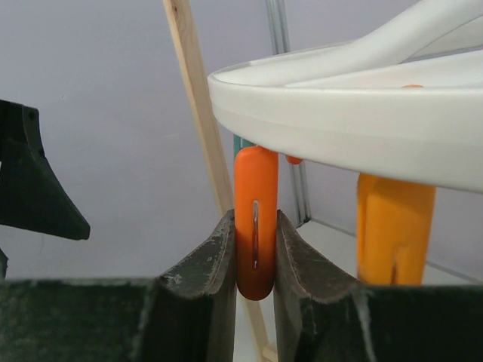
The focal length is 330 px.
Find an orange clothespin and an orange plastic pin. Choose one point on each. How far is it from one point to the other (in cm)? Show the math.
Orange clothespin: at (396, 203), depth ≈ 8.3 cm
Orange plastic pin: at (256, 160), depth ≈ 10.7 cm
Difference across the image ≈ 3.8 cm
Depth difference = 10.7 - 8.3 = 2.4 cm
Distance = √(difference across the image² + depth difference²) = √(3.8² + 2.4²) = 4.5 cm
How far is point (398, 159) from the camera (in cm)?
6.9
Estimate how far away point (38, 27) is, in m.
0.518
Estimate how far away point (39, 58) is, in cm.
52.9
